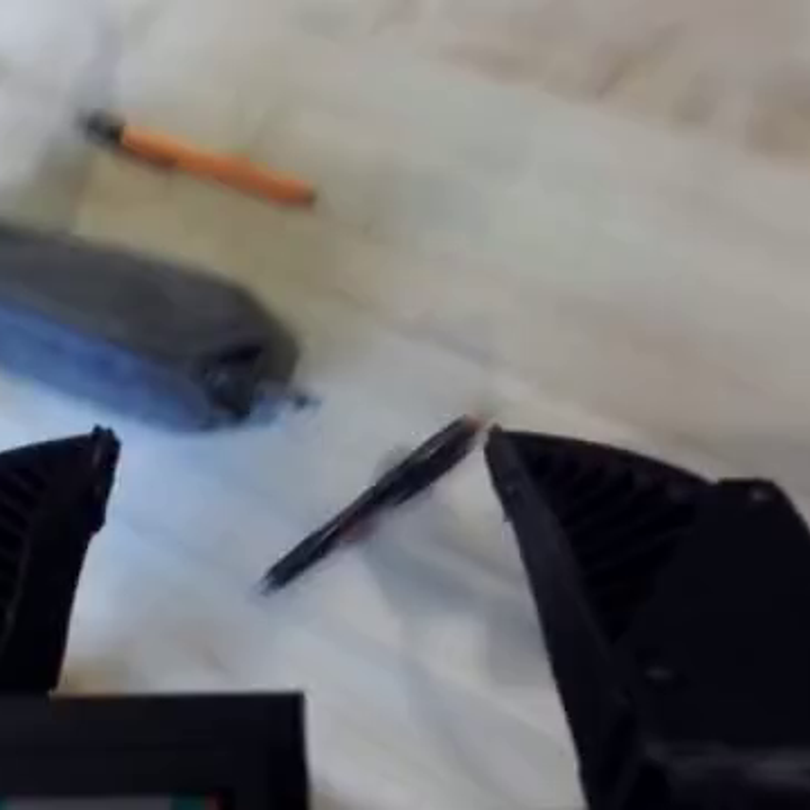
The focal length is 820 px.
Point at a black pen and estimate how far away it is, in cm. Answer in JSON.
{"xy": [433, 460], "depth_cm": 39.2}
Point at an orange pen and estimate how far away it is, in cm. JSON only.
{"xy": [133, 138], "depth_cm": 45.6}
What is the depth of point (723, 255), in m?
0.368
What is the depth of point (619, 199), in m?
0.383
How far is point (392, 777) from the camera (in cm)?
39.6
